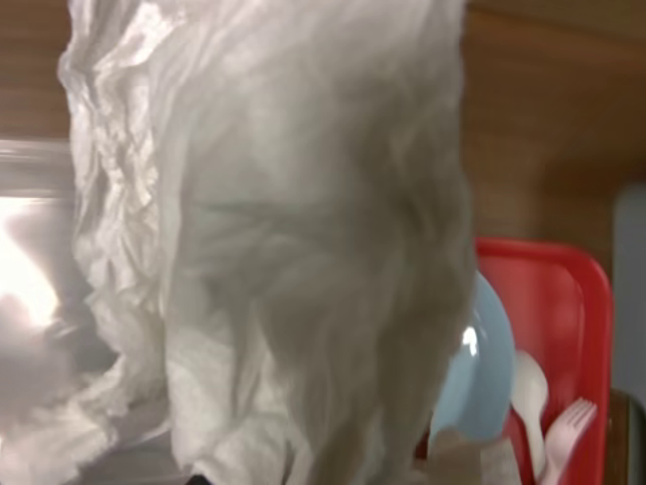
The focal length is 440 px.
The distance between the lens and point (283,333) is twelve centimetres.
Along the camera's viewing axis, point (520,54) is thirty-four centimetres out.
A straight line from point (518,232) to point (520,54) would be fourteen centimetres long.
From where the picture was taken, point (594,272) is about thirty-four centimetres away.
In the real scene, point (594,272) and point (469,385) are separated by thirteen centimetres, point to point.
